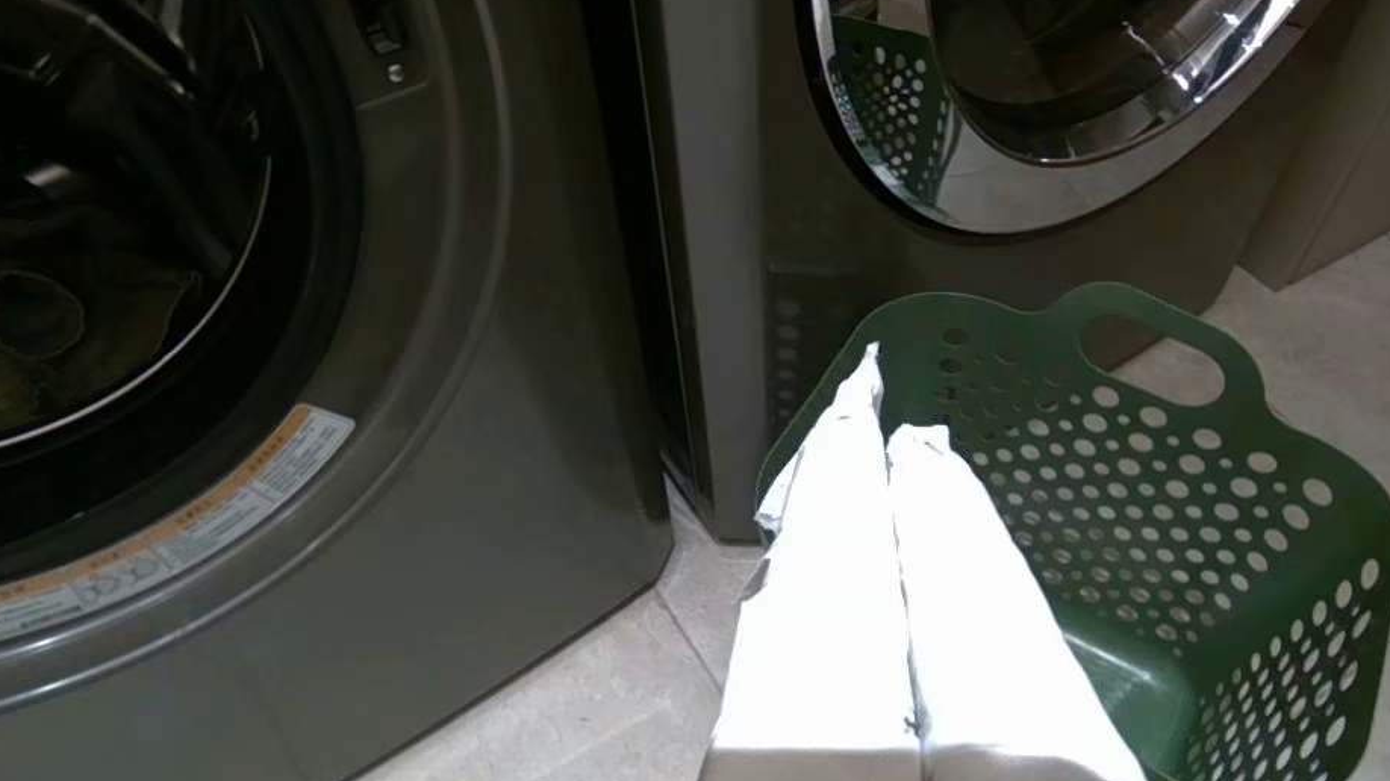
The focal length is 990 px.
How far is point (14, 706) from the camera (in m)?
0.544
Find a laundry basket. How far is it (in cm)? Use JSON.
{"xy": [1206, 528], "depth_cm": 73.8}
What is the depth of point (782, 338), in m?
0.722
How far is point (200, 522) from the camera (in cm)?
57.0
